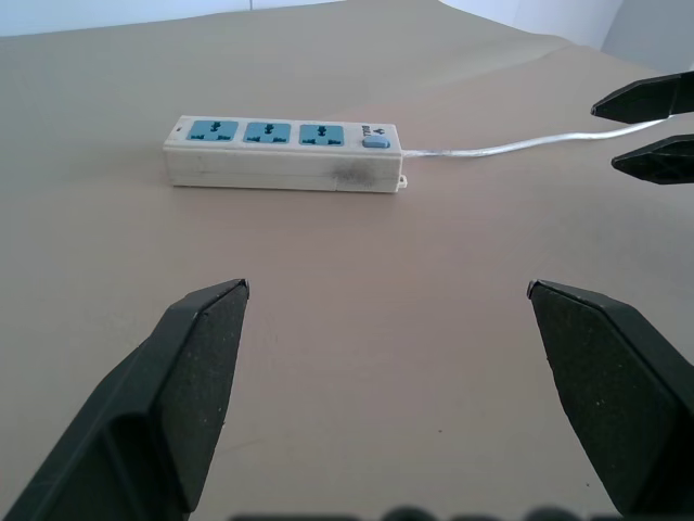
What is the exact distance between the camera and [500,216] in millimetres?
324

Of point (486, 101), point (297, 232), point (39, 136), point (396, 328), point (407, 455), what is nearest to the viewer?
point (407, 455)

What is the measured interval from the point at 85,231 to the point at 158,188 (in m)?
0.063

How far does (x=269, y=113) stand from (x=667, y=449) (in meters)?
0.416

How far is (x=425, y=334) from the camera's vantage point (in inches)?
9.30

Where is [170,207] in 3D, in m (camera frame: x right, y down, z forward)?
(-0.125, -0.038, 0.304)

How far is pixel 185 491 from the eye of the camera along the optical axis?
0.220 feet

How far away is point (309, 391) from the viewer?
0.207 m

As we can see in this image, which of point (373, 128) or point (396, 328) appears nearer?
point (396, 328)

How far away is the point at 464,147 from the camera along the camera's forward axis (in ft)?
1.312

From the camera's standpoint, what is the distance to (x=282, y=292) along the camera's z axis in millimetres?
252

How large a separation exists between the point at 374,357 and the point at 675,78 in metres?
0.275

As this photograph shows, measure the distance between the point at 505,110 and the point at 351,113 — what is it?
0.175 m

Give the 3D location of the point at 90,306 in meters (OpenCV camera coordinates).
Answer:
(-0.140, 0.025, 0.233)

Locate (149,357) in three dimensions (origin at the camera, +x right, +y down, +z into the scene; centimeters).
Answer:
(-3.0, 1.5, 6.6)

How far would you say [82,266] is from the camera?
25.4cm

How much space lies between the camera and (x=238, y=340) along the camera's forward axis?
9.5cm

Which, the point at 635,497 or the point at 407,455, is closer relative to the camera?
the point at 635,497

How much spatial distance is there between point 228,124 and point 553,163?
28.8 cm

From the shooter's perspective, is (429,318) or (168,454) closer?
(168,454)

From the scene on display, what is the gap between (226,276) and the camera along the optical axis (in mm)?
258

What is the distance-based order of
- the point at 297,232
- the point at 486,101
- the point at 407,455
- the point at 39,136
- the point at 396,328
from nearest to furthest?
the point at 407,455, the point at 396,328, the point at 297,232, the point at 39,136, the point at 486,101
